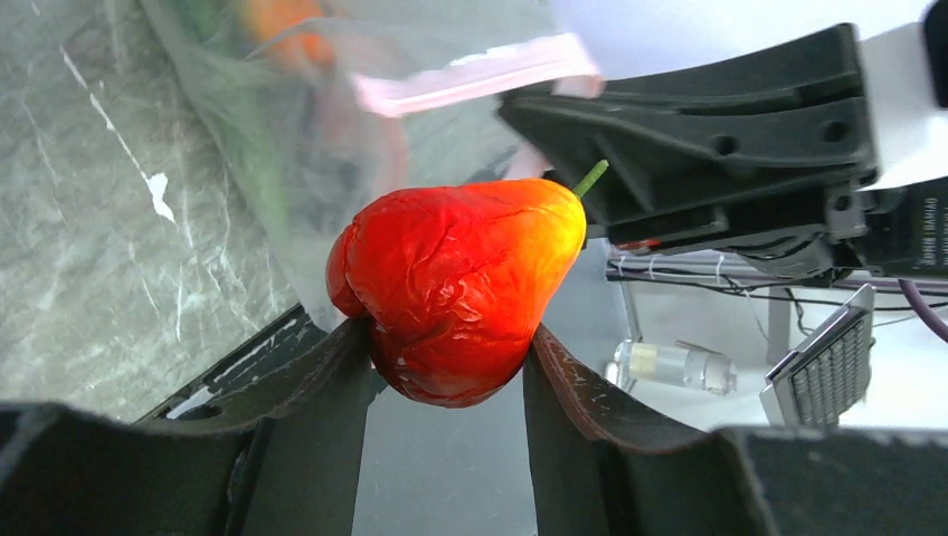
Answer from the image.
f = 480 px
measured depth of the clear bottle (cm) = 84.6
